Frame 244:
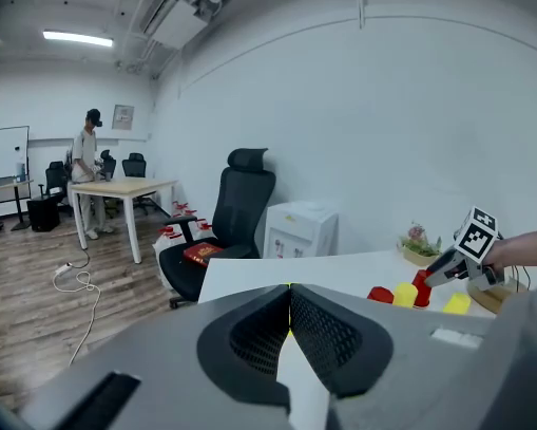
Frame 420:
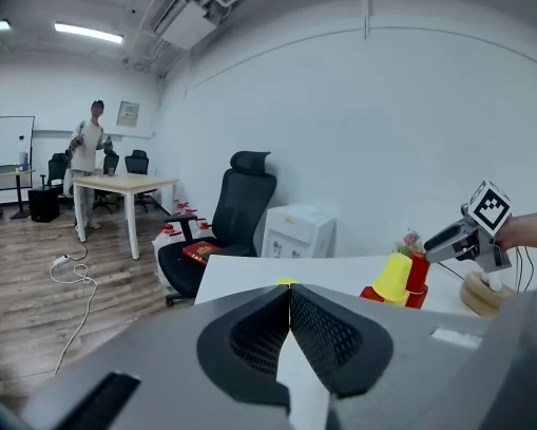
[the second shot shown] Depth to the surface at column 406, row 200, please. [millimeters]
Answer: Roughly 638 mm.
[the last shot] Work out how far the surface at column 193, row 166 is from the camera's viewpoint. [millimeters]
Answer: 1949 mm or so.
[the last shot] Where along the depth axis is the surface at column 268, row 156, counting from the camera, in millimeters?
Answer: It's 1171 mm away.
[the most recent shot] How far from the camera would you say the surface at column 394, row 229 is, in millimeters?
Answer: Looks like 693 mm.
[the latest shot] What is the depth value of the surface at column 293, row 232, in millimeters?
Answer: I'd say 756 mm.
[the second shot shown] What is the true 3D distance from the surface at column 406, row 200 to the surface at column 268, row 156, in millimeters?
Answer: Estimated: 964 mm.
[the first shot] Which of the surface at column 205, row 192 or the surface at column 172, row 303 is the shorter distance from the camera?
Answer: It's the surface at column 172, row 303.
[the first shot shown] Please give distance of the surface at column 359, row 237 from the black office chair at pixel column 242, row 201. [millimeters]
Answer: Around 760 mm.
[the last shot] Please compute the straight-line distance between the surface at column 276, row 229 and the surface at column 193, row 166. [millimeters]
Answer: About 1672 mm, straight-line.
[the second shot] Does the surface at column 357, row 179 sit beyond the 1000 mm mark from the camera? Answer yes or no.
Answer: No.
